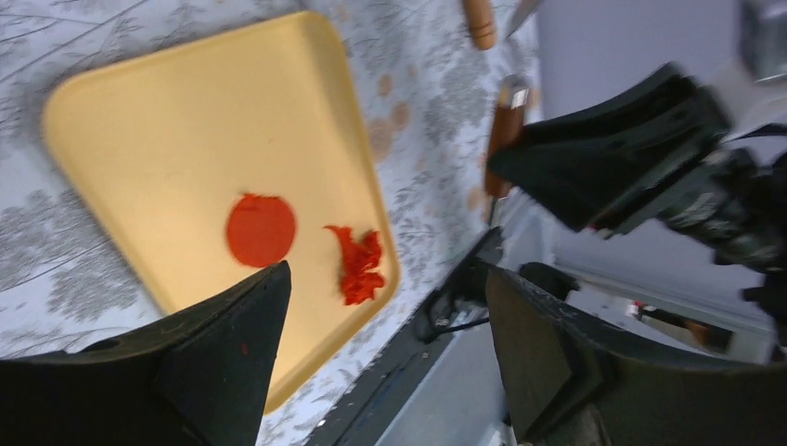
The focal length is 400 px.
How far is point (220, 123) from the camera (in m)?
0.287
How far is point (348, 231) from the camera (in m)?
0.404
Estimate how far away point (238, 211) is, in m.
0.311
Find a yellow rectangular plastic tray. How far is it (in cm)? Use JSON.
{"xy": [167, 121], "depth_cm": 26.1}
